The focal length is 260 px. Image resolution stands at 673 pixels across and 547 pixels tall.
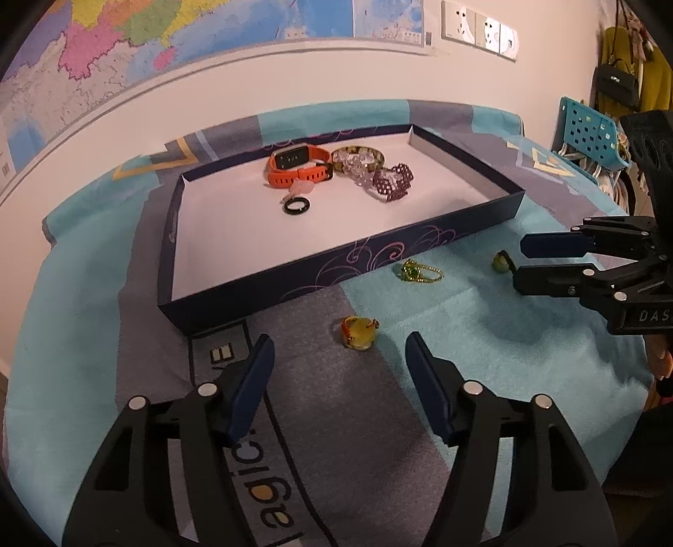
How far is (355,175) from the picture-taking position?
242 millimetres

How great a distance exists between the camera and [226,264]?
0.572 ft

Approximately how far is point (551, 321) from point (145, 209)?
0.407 metres

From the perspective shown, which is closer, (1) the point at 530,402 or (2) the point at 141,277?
(1) the point at 530,402

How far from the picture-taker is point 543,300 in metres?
0.146

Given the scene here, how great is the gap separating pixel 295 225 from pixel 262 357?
12.5 centimetres

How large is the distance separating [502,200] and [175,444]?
0.278 m

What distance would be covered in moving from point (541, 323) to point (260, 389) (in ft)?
0.572

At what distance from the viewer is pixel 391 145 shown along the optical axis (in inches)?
12.12

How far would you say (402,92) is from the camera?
1.198 feet

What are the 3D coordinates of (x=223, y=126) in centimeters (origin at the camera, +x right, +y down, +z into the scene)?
(-16.4, -20.7, 30.1)

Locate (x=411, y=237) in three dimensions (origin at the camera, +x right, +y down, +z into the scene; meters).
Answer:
(0.046, -0.022, 0.158)

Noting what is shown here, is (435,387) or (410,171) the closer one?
(435,387)

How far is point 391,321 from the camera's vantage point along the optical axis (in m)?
0.144

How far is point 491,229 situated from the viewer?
197 mm

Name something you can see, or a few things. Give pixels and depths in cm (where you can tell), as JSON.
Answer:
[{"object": "black cord", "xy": [501, 261]}, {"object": "amber ring", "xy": [358, 334]}, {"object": "dark blue tray", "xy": [336, 262], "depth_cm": 14.7}, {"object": "orange watch", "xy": [294, 166]}, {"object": "black ring", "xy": [296, 206]}, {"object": "blue perforated basket", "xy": [589, 130]}]

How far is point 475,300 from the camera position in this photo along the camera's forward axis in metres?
0.150
